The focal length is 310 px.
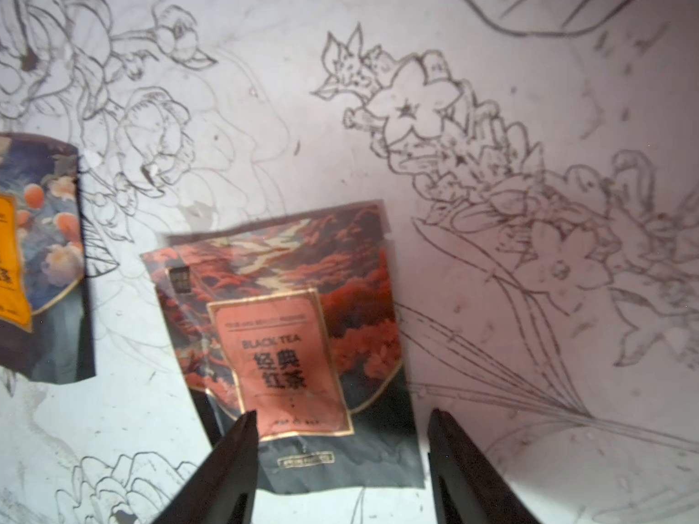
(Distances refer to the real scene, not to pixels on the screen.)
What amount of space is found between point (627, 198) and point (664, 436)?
0.060 metres

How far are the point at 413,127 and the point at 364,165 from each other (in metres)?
0.015

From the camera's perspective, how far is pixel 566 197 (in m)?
0.076

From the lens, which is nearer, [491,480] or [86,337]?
[491,480]

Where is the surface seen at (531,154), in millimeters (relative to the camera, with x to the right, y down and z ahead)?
(44, -24, 76)

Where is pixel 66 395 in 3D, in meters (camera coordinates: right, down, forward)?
(-0.130, 0.057, 0.139)

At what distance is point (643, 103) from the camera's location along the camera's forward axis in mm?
69

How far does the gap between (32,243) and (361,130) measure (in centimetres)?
12.6

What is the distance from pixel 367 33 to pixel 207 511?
0.107 m

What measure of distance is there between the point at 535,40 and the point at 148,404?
0.172 meters

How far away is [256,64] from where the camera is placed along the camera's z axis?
8.5cm

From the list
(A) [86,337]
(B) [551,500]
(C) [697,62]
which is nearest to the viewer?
(C) [697,62]

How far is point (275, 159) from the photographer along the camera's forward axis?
9.0cm

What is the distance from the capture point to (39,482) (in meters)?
0.161

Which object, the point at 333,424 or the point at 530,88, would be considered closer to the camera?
the point at 530,88

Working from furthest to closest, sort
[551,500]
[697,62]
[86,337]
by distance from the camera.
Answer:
[86,337], [551,500], [697,62]

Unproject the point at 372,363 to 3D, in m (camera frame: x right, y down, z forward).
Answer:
(0.007, 0.029, 0.096)

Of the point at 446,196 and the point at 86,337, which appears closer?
the point at 446,196

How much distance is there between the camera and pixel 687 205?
0.232 feet

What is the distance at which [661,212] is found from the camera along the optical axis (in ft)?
0.237

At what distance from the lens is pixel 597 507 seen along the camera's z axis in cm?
9.3

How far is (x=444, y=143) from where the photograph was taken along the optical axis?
0.260 ft

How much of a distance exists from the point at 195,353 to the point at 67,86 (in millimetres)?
95
